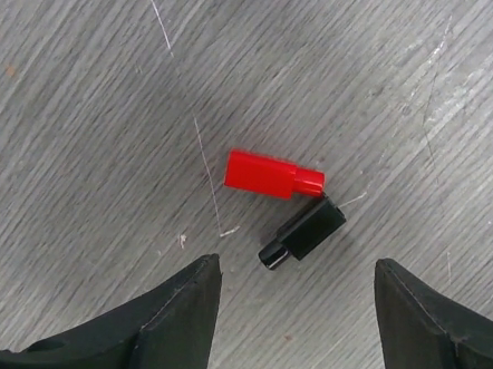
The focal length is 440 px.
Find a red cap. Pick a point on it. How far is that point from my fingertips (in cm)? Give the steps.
Where the fingertips would meet: pixel (296, 267), depth ≈ 14.9 cm
Red cap: pixel (266, 175), depth ≈ 14.9 cm
Ahead = object depth - fingertip depth = 14.9 - 14.9 = 0.0 cm
Right of the fingertips ≈ -1.0 cm
Down from the fingertips ≈ -3.1 cm
Distance = sqrt(ahead^2 + right^2 + down^2) = sqrt(0.0^2 + (-1.0)^2 + (-3.1)^2) = 3.3 cm
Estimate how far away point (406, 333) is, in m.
0.104
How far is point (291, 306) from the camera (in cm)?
17.4
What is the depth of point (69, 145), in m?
0.156
